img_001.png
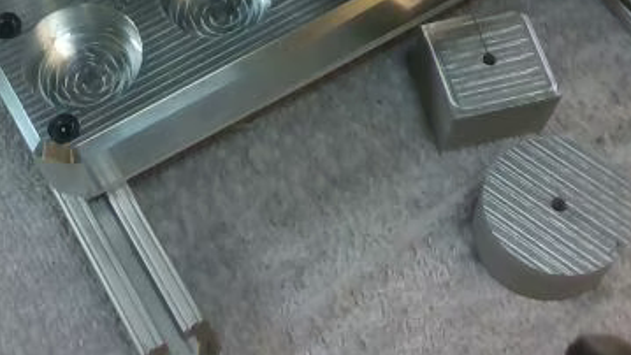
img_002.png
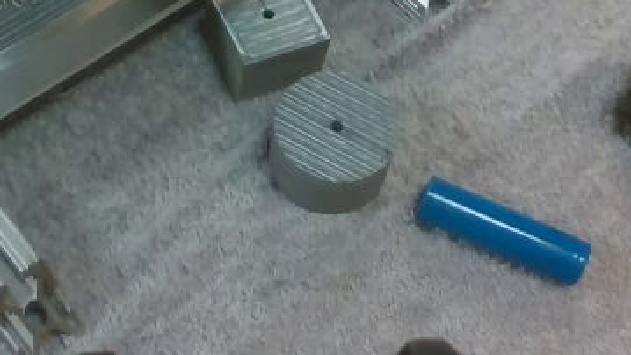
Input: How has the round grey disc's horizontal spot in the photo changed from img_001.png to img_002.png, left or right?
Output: left
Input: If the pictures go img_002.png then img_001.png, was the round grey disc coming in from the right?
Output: no
